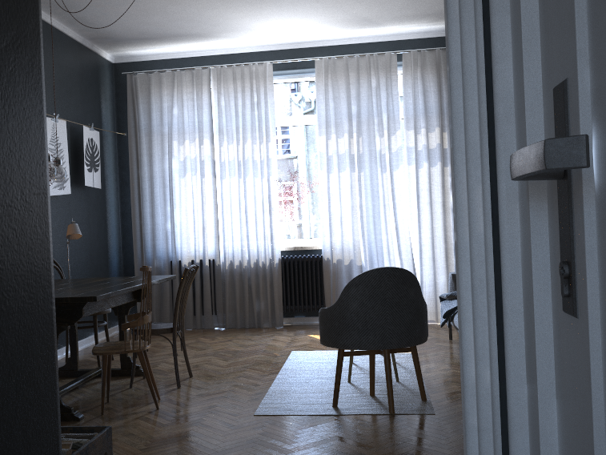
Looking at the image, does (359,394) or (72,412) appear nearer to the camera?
(72,412)

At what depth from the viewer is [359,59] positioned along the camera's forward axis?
7.34 metres

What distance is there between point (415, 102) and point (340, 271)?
6.15ft

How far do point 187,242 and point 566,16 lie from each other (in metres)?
7.07

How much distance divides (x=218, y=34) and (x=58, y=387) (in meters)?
5.53

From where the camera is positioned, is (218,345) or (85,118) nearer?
(218,345)

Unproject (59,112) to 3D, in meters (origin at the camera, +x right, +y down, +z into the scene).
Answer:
(-2.20, -1.04, 6.34)

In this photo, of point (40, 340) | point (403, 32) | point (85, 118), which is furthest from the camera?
point (403, 32)

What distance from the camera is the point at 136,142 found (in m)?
7.57

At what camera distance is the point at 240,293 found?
7473mm

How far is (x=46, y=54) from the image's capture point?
6.11 metres

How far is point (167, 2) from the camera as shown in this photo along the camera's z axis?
19.6ft

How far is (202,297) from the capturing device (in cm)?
754

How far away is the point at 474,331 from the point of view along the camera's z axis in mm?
814

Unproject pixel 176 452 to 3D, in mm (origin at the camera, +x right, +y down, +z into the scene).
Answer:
(-603, 1075, 3357)

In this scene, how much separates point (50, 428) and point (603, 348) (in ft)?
5.82

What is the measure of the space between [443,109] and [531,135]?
670 centimetres

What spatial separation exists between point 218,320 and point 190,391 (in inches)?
113

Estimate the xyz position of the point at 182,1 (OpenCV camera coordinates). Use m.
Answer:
(-1.02, -1.91, 5.97)

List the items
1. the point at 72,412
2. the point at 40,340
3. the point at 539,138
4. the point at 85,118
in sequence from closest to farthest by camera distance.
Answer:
1. the point at 539,138
2. the point at 40,340
3. the point at 72,412
4. the point at 85,118

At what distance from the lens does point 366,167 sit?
7.35 metres

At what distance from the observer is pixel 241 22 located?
21.9 ft

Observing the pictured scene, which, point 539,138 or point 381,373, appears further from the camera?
point 381,373
